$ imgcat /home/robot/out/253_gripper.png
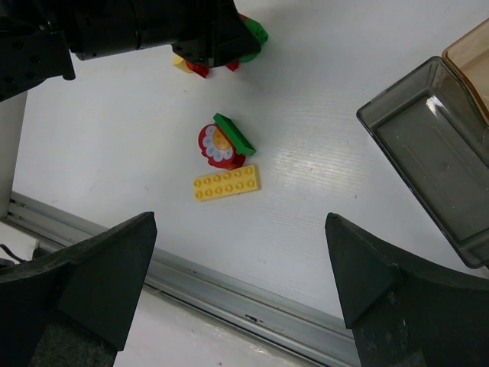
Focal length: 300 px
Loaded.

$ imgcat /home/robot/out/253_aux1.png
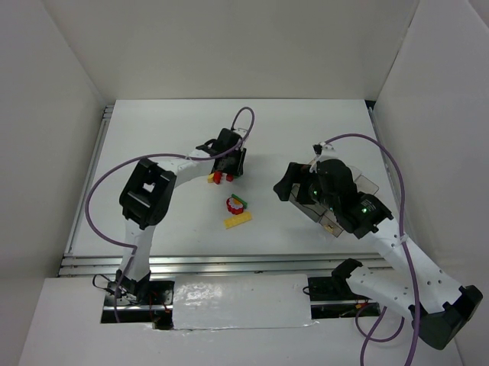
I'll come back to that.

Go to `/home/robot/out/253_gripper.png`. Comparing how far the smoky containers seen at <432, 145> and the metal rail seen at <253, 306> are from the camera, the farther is the metal rail.
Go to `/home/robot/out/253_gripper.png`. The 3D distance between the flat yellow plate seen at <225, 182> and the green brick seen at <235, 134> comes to 66 mm.
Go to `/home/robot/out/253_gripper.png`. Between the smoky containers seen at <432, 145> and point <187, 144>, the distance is 308 mm.
